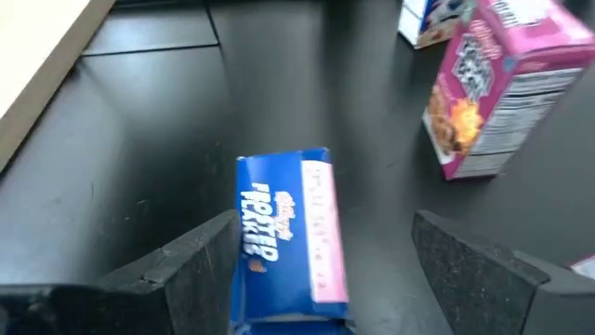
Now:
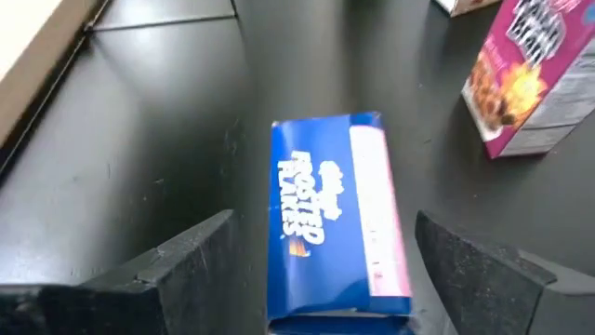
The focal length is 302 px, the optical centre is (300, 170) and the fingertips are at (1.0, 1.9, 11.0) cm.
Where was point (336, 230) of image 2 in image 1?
[288, 249]
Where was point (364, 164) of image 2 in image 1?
[313, 194]
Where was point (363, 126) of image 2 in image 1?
[313, 160]
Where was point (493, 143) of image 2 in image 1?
[448, 166]
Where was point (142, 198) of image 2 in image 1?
[124, 218]
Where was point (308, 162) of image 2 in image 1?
[266, 192]
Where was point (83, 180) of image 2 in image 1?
[65, 201]
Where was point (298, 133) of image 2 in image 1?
[260, 167]
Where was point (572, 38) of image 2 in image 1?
[498, 81]
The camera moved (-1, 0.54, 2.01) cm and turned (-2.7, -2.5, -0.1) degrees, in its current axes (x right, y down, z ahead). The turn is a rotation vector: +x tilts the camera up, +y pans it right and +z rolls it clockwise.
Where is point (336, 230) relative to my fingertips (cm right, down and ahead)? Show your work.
In image 1: (288, 249)
Lens distortion: small
Without the rotation = (288, 249) rotated by (2.7, 2.5, 0.1) degrees = (301, 234)
Parallax in x = 301 − 336 = -35 px
Pixels from centre = 301 − 300 = 1 px
Depth = (focal length × move right − pixels from centre × move ahead) ÷ parallax = (302 × (-1) − 1 × 2.01) ÷ (-35) = (-302 − 2.01) ÷ (-35) = -304.01 ÷ (-35) = 8.7 cm
Right of the camera = (x − centre x) × depth ÷ focal length = (336 − 300) × 8.7 ÷ 302 = 1.0 cm
Down from the camera = (y − centre y) × depth ÷ focal length = (230 − 170) × 8.7 ÷ 302 = 1.7 cm
From the fingertips = (right, down, depth) − fingertips = (1.0, 1.7, 8.7) − (1.0, 1.9, 11.0) = (0.0, -0.2, -2.3) cm
Between the fingers? yes
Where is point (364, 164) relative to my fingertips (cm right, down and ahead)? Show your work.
In image 1: (313, 194)
Lens distortion: small
Without the rotation = (313, 194) rotated by (2.7, 2.5, 0.1) degrees = (326, 180)
Parallax in x = 326 − 364 = -38 px
Pixels from centre = 326 − 300 = 26 px
Depth = (focal length × move right − pixels from centre × move ahead) ÷ parallax = (302 × (-1) − 26 × 2.01) ÷ (-38) = (-302 − 52.26) ÷ (-38) = -354.26 ÷ (-38) = 9.3 cm
Right of the camera = (x − centre x) × depth ÷ focal length = (364 − 300) × 9.3 ÷ 302 = 2.0 cm
Down from the camera = (y − centre y) × depth ÷ focal length = (164 − 170) × 9.3 ÷ 302 = -0.2 cm
From the fingertips = (right, down, depth) − fingertips = (2.0, -0.2, 9.3) − (1.0, 1.9, 11.0) = (1.0, -2.1, -1.7) cm
Between the fingers? no
